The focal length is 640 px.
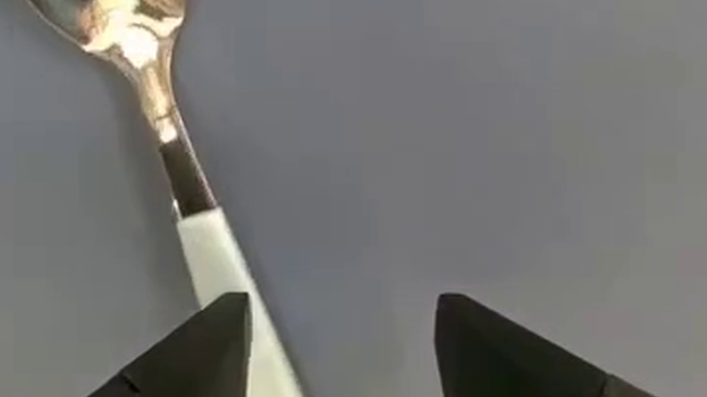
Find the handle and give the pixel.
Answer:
(259, 372)

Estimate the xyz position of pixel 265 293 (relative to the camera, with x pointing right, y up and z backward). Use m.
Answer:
(-0.015, -0.016, -0.108)

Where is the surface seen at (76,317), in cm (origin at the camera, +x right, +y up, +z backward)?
(-4.8, -2.0, -10.6)

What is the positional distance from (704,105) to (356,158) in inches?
2.17

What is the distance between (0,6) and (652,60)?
9.9cm

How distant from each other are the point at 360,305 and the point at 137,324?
0.127 feet

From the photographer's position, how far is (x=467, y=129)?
0.104 meters

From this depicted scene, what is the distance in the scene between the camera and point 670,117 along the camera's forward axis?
0.348 ft

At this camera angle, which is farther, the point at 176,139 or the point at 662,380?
the point at 662,380

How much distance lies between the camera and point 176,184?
0.331ft

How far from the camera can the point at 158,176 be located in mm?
101

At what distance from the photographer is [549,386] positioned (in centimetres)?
7.5

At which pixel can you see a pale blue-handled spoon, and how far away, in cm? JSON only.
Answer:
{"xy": [184, 204], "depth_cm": 10.2}

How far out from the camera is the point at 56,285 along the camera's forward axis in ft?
0.343

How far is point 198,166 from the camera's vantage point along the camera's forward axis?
0.330ft

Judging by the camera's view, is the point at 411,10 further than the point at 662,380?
No

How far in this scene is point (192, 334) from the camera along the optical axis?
84mm

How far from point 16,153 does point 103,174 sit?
0.046 feet
